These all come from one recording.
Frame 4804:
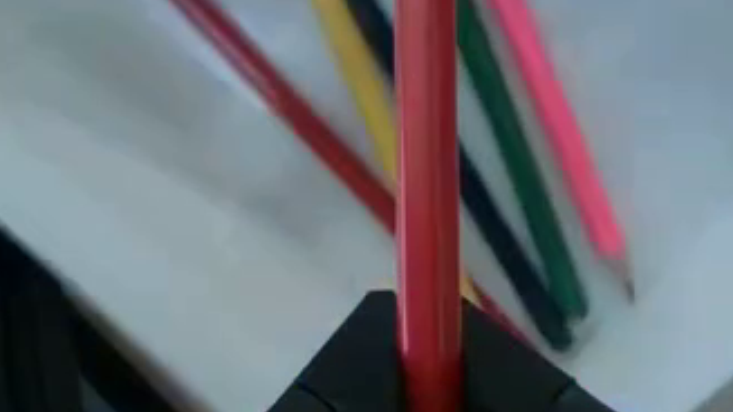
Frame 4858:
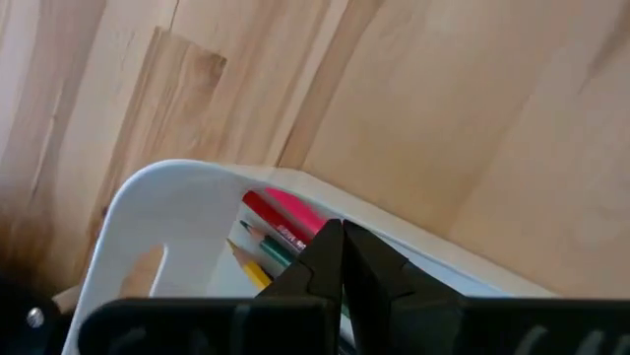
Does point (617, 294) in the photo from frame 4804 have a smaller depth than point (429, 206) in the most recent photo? no
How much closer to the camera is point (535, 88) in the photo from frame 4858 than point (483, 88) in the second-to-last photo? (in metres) 0.050 meters
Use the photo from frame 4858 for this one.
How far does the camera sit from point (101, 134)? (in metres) 0.177 meters
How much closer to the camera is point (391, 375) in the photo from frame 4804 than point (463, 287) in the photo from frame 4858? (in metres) 0.072 meters
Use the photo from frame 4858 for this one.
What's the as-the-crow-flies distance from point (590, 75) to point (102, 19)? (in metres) 0.237 meters
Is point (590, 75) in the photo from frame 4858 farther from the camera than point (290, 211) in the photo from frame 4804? no
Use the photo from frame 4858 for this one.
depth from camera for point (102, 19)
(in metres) 0.169 meters
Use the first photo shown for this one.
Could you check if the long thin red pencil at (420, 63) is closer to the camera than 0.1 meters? yes
